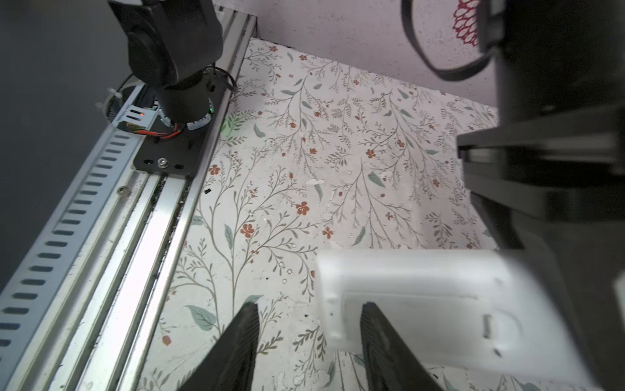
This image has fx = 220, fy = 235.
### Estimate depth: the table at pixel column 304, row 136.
36.2 cm

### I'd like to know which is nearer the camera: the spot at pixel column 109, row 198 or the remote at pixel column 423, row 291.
the remote at pixel column 423, row 291

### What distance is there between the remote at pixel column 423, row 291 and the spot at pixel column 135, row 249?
27.2 cm

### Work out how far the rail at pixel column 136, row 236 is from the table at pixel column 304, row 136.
25.5 cm

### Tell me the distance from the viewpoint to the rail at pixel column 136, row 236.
23.6 cm

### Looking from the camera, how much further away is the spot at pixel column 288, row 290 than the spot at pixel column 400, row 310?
15.3 cm

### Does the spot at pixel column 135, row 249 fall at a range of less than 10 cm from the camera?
no

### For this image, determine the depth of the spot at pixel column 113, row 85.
31.7 cm

